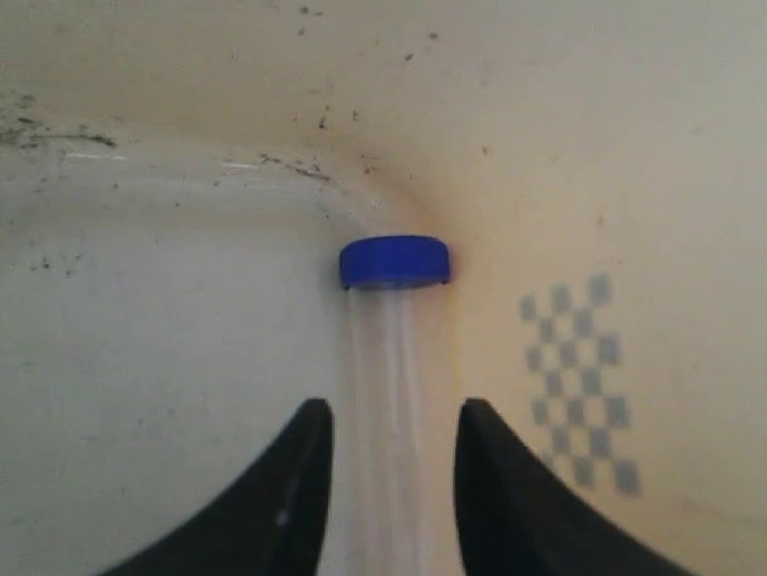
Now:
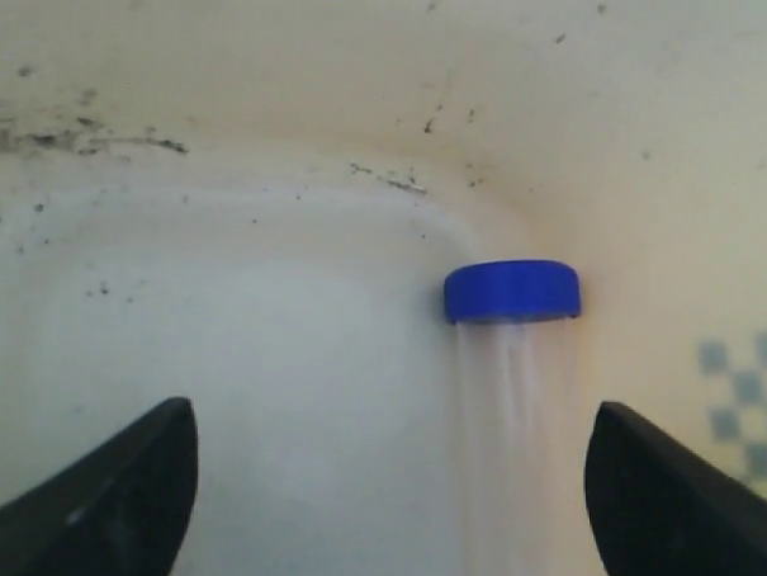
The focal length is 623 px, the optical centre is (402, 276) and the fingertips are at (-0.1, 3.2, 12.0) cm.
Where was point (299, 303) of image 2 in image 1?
[218, 275]
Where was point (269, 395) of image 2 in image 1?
[190, 352]
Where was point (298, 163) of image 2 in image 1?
[215, 154]
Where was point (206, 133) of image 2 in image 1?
[132, 130]
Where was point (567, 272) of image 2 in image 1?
[438, 245]
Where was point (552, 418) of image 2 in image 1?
[425, 367]
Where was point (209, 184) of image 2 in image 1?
[138, 174]
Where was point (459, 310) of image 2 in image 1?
[348, 277]
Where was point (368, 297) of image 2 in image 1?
[277, 268]
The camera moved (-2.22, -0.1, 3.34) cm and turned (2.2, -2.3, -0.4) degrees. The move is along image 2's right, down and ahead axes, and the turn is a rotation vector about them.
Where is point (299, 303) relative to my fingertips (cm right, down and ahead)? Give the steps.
Same point in image 1: (218, 275)
Lens distortion: small
Corrected for the turn = (218, 275) rotated by (-2.2, 2.3, 0.4) degrees = (245, 298)
Shift in x = 245 − 299 = -54 px
Pixels from centre = 245 − 402 = -157 px
Depth = (focal length × move right − pixels from centre × move ahead) / shift = (623 × (-2.22) − (-157) × 3.34) / (-54) = (-1383.06 − (-524.38)) / (-54) = -858.68 / (-54) = 15.9 cm
Right of the camera = (x − centre x) × depth / focal length = (299 − 402) × 15.9 / 623 = -2.6 cm
Down from the camera = (y − centre y) × depth / focal length = (303 − 276) × 15.9 / 623 = 0.7 cm
From the fingertips = (right, down, depth) − fingertips = (-2.6, 0.7, 15.9) − (-0.1, 3.2, 12.0) = (-2.5, -2.5, 3.9) cm
Between the fingers? no
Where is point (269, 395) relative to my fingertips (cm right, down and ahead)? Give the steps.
Same point in image 1: (190, 352)
Lens distortion: small
Corrected for the turn = (190, 352) rotated by (-2.2, 2.3, 0.4) degrees = (216, 374)
Shift in x = 216 − 269 = -53 px
Pixels from centre = 216 − 402 = -186 px
Depth = (focal length × move right − pixels from centre × move ahead) / shift = (623 × (-2.22) − (-186) × 3.34) / (-53) = (-1383.06 − (-621.24)) / (-53) = -761.82 / (-53) = 14.4 cm
Right of the camera = (x − centre x) × depth / focal length = (269 − 402) × 14.4 / 623 = -3.1 cm
Down from the camera = (y − centre y) × depth / focal length = (395 − 276) × 14.4 / 623 = 2.8 cm
From the fingertips = (right, down, depth) − fingertips = (-3.1, 2.8, 14.4) − (-0.1, 3.2, 12.0) = (-3.0, -0.4, 2.4) cm
Between the fingers? no
